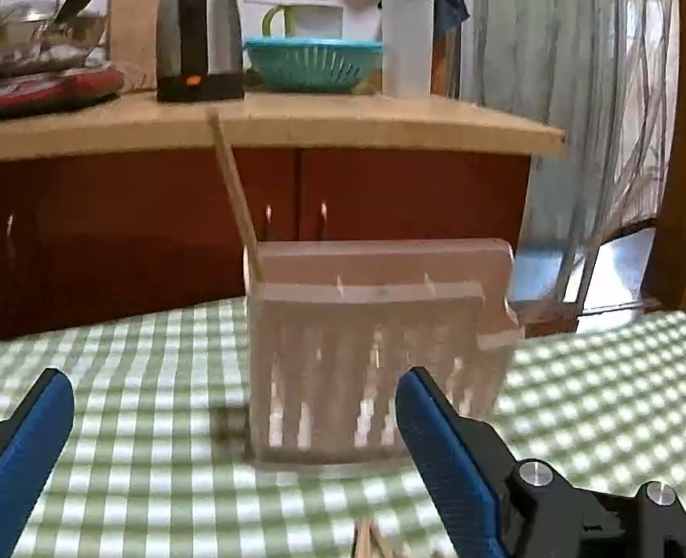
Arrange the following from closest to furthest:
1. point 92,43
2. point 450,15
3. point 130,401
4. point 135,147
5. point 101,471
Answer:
point 101,471
point 130,401
point 135,147
point 92,43
point 450,15

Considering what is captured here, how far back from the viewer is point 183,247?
631 mm

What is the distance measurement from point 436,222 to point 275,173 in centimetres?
25.3

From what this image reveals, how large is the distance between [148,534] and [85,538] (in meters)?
0.041

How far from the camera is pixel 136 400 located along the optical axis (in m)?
0.366

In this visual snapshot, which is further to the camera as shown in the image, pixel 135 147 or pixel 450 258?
pixel 135 147

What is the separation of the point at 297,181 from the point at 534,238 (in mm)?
1382

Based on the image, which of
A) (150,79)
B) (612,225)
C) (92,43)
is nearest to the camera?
(92,43)

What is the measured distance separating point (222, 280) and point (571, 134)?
4.947 feet

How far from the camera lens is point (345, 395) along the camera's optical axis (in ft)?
0.966

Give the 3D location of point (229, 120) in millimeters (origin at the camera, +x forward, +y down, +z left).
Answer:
(560, -195, 135)

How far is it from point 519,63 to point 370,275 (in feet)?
4.899

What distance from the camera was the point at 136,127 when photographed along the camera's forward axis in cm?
53.4

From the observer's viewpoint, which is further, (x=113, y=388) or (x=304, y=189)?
(x=304, y=189)

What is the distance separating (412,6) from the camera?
0.867 meters

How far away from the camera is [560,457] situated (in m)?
0.349

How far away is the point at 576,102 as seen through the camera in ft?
5.146

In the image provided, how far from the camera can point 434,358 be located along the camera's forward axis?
294 millimetres

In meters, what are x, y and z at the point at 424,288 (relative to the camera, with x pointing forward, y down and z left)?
(0.272, 0.005, -0.046)

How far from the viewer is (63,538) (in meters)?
0.235

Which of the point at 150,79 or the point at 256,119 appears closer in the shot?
the point at 256,119

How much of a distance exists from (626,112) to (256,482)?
1.983 m

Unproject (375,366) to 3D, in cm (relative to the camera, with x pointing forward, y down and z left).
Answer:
(28.6, 5.2, -2.0)
